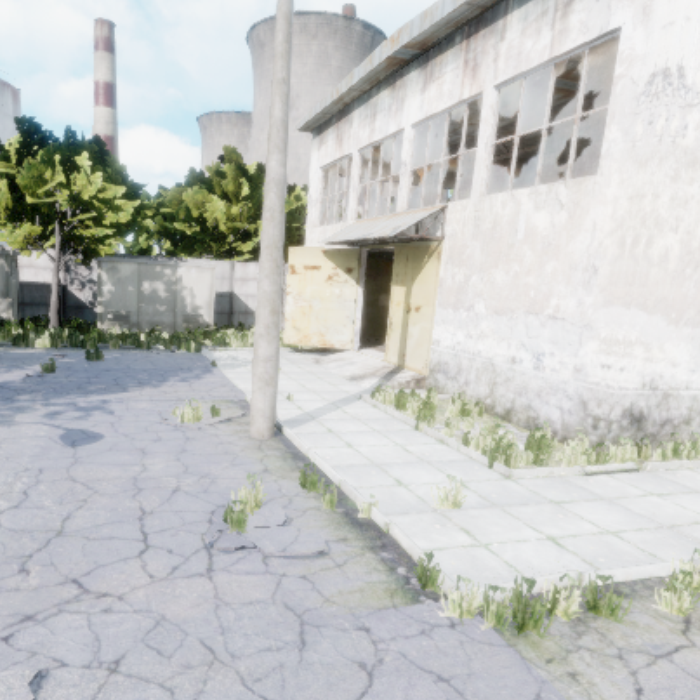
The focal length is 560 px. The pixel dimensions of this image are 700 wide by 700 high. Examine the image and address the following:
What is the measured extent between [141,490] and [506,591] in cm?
493

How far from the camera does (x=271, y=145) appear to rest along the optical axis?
9957 mm

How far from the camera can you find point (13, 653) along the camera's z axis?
398cm

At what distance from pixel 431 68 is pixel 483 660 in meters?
16.9

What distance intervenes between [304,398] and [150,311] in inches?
560

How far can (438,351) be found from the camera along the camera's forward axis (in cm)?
1662

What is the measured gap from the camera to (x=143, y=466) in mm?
8397

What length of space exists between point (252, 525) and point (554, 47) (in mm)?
12011

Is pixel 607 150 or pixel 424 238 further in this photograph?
pixel 424 238

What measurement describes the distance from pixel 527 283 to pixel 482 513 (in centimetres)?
699

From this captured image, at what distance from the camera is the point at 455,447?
36.1 feet

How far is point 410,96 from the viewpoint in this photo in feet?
61.1

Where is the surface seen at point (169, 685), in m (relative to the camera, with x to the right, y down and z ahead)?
(-1.38, 2.55, 3.90)

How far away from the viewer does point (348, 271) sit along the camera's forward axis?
861 inches

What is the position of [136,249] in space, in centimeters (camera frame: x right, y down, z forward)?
(-1460, -677, 3677)

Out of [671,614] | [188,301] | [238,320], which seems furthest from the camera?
[238,320]

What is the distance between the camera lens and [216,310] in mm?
30624

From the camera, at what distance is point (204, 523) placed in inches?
262

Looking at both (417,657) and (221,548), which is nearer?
(417,657)

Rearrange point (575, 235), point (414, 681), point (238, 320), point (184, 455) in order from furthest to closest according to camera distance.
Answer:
point (238, 320), point (575, 235), point (184, 455), point (414, 681)

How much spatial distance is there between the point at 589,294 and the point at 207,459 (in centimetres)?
816

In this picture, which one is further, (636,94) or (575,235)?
(575,235)

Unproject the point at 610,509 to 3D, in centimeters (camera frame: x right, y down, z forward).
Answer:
(380, 241, 864)
